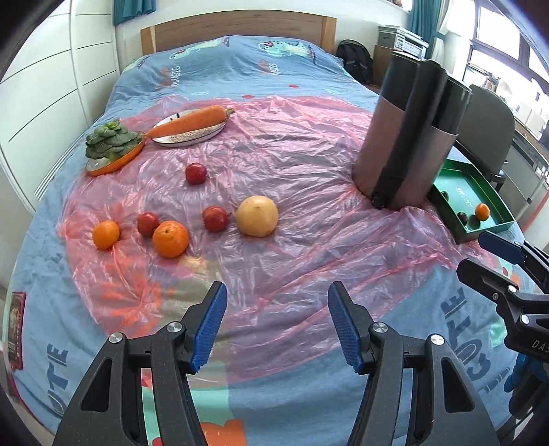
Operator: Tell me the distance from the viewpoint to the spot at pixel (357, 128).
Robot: 43.7 centimeters
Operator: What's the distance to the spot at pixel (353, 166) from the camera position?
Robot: 35.2 centimeters
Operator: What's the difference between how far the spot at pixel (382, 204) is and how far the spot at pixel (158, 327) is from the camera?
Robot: 10.7 centimeters
